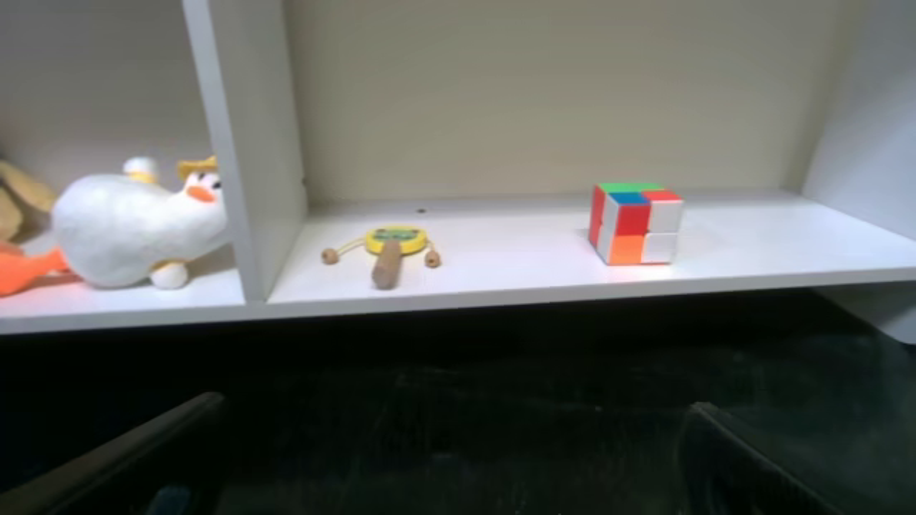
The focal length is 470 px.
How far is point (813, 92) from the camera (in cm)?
48.7
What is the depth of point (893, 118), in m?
0.438
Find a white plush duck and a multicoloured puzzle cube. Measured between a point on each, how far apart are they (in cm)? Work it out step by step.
White plush duck: pixel (135, 229), depth ~ 29.5 cm
Multicoloured puzzle cube: pixel (637, 209), depth ~ 34.0 cm
Offset across the image ~ 33.6 cm
Depth offset = 34.0 - 29.5 = 4.5 cm
Distance = sqrt(offset across the image**2 + depth offset**2) = sqrt(33.6**2 + 4.5**2) = 33.9 cm
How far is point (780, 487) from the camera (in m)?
0.070
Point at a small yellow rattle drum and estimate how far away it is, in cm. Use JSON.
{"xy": [392, 242], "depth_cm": 36.6}
